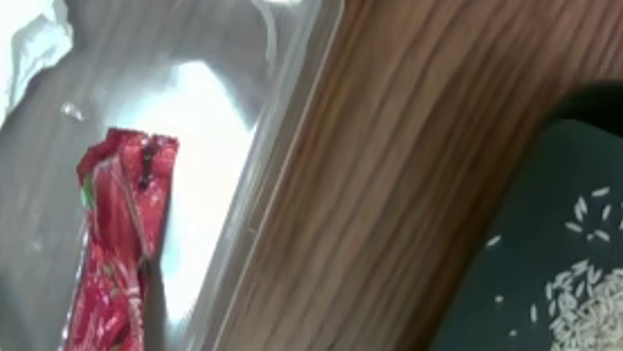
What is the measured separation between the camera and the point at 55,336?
0.319 meters

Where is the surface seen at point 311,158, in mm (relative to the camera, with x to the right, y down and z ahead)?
(-1, -7, 322)

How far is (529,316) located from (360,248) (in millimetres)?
74

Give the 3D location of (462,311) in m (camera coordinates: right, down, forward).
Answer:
(0.062, 0.058, 0.317)

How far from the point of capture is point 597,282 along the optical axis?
31.5cm

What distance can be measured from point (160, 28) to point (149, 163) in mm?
60

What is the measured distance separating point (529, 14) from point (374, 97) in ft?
0.227

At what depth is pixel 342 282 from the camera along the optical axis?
321mm

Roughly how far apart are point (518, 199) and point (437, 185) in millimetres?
32

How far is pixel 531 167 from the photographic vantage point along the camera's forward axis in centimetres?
31.7

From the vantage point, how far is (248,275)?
12.66 inches

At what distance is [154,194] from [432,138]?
0.393 ft

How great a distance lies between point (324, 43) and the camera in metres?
0.320

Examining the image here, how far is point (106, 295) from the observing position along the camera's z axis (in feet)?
0.951

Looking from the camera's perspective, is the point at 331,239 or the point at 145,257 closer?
the point at 145,257

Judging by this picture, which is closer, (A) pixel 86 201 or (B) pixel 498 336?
(A) pixel 86 201

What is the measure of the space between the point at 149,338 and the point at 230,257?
53 mm

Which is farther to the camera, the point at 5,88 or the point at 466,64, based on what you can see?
the point at 466,64

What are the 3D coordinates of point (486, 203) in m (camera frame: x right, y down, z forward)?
(0.072, 0.013, 0.321)

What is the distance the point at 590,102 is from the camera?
0.318 m

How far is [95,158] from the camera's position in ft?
0.954
